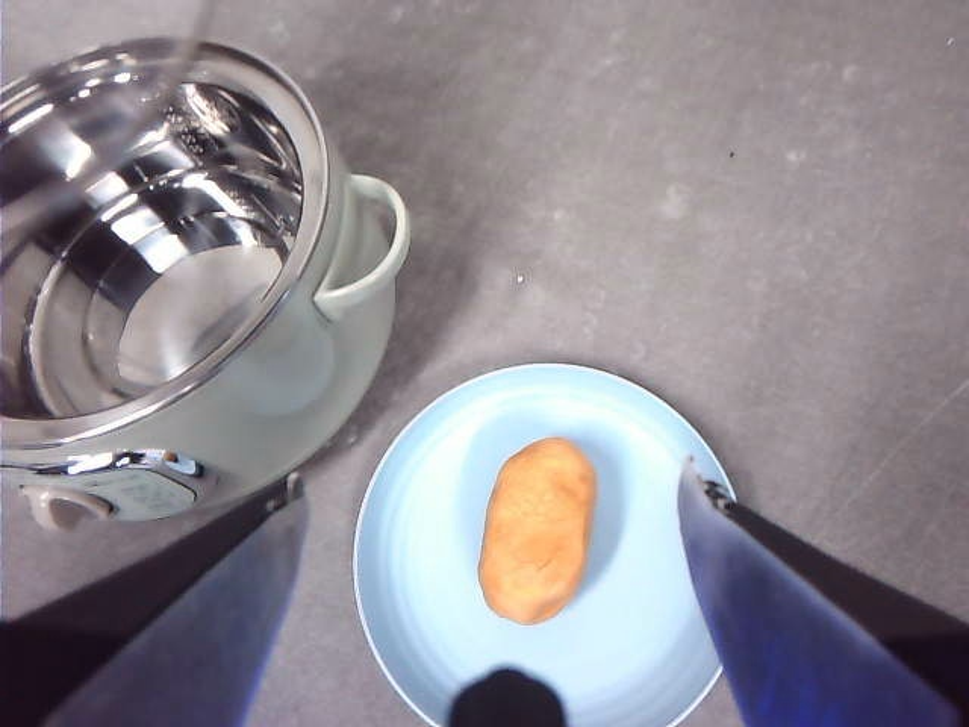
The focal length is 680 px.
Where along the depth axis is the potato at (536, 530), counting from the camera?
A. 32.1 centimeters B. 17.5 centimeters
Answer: A.
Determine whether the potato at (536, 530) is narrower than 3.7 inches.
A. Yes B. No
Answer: A.
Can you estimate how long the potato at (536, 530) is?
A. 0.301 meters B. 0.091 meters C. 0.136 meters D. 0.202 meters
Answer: B.
